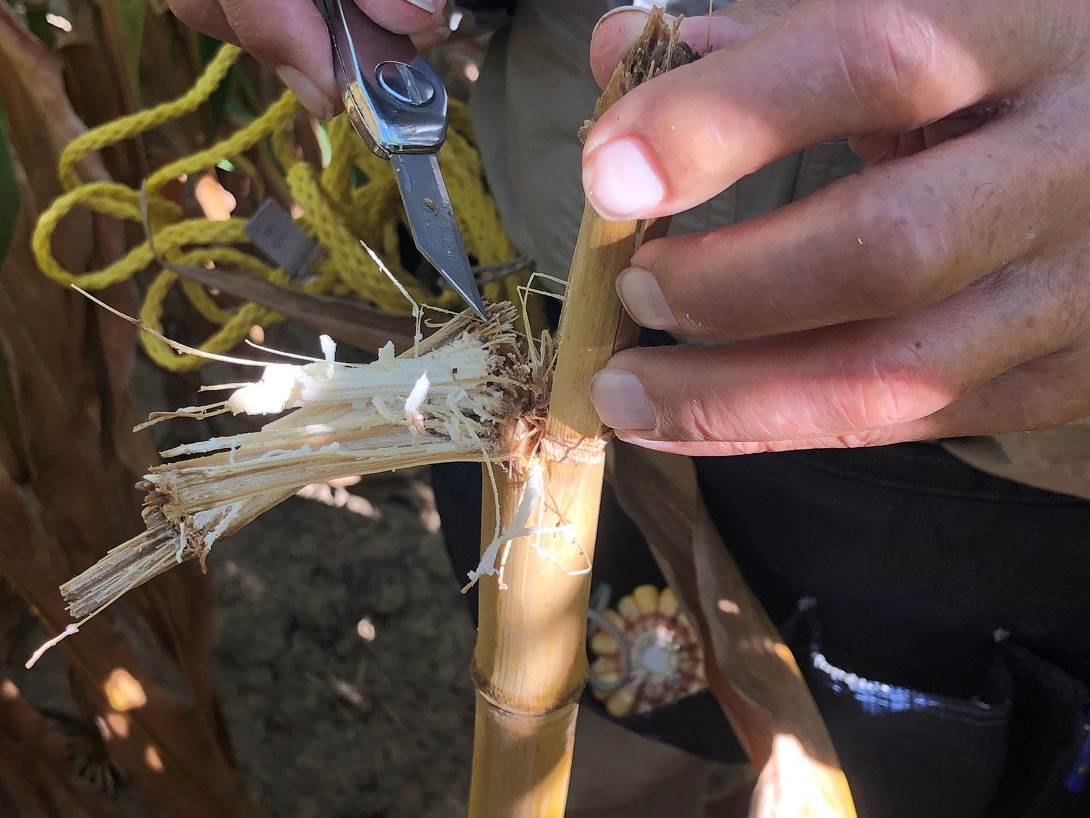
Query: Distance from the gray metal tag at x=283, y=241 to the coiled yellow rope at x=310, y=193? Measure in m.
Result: ~0.023 m
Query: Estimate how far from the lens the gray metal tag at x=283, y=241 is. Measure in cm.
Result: ~34.7 cm
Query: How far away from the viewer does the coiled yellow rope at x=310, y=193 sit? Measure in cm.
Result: ~33.4 cm
